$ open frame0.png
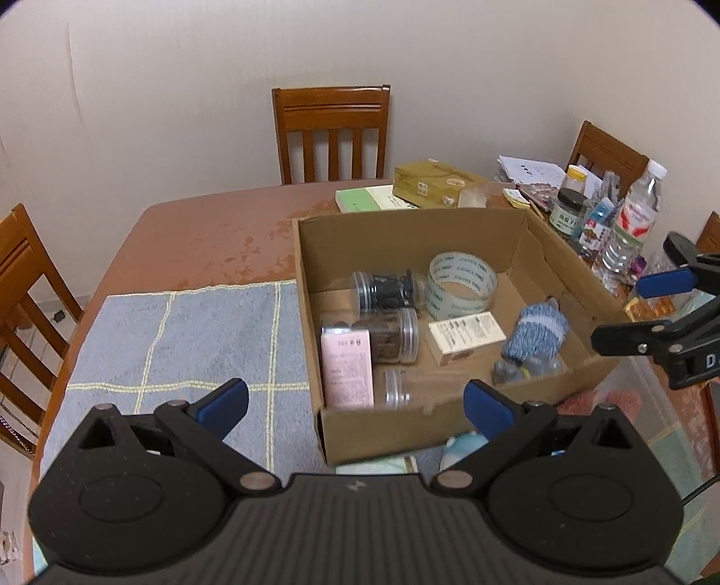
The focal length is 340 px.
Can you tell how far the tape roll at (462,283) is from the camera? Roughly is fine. About 42 cm.
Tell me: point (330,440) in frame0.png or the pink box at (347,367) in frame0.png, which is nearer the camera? Point (330,440) in frame0.png.
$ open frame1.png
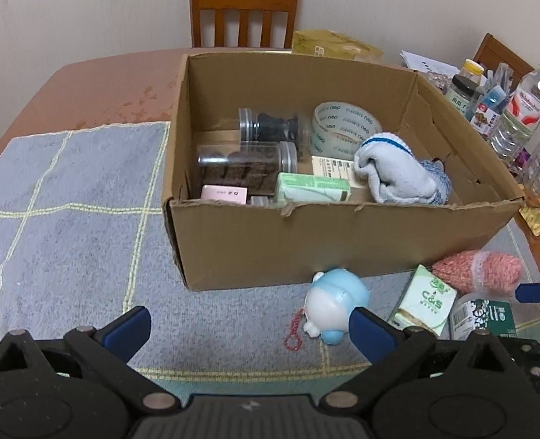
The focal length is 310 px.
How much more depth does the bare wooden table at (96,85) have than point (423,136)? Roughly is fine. About 10 cm.
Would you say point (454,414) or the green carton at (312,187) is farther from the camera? The green carton at (312,187).
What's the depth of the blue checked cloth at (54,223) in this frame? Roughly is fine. About 26 cm.
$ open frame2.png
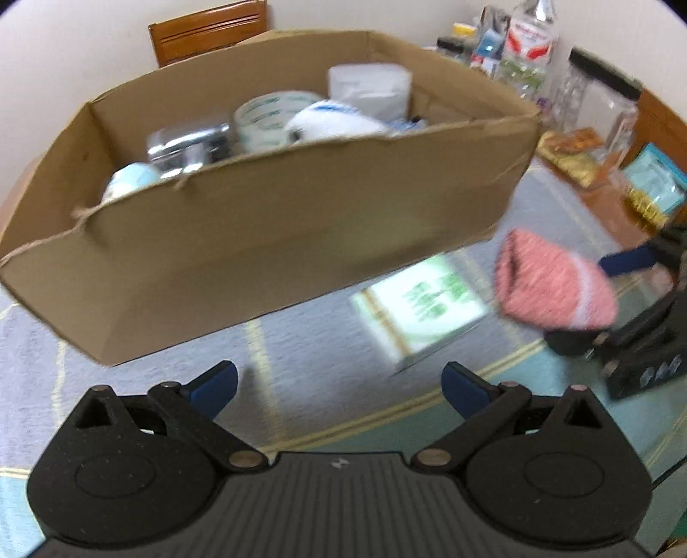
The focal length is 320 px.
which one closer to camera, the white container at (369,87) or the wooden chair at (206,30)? The white container.
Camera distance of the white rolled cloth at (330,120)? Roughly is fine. About 18 cm.
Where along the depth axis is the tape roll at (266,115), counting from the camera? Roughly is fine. About 28 cm.
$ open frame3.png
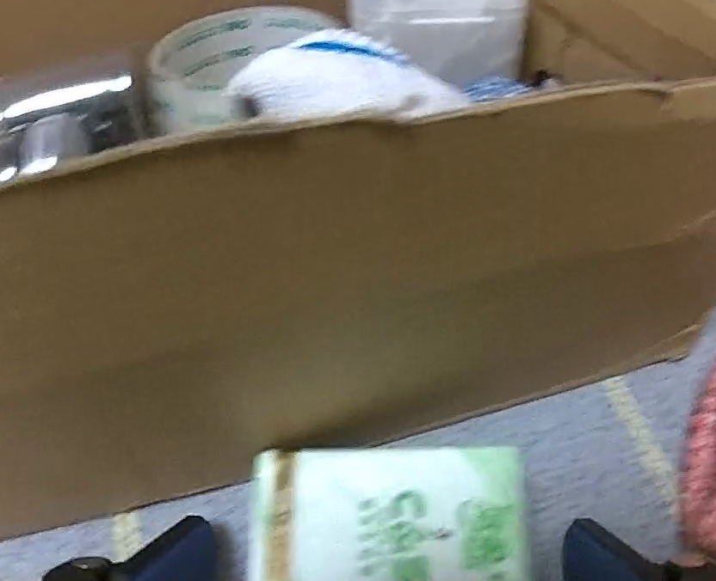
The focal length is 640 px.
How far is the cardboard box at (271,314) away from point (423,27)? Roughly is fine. About 15 cm.
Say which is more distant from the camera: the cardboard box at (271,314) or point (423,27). Point (423,27).
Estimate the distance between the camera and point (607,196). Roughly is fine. About 12 cm.
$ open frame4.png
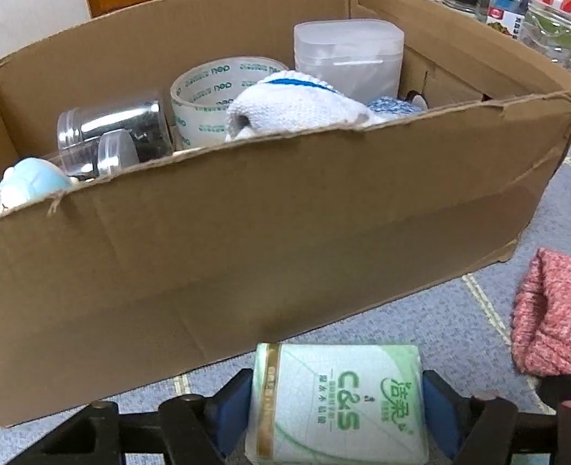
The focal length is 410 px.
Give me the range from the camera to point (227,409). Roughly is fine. About 11 cm.
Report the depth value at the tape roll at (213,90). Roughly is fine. About 29 cm.
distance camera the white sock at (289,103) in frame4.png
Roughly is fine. About 17 cm.
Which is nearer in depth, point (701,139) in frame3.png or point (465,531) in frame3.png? Point (701,139) in frame3.png.
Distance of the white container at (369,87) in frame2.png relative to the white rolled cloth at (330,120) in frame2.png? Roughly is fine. About 7 cm.
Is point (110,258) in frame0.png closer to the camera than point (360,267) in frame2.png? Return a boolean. False
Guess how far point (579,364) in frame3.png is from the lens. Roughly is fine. About 17 cm.
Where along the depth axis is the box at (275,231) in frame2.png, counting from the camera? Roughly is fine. About 13 cm.
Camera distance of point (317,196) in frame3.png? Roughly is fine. About 10 cm.
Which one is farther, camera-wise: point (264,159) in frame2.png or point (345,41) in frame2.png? Point (345,41) in frame2.png.
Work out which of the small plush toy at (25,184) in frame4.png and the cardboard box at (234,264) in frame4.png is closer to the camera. The cardboard box.
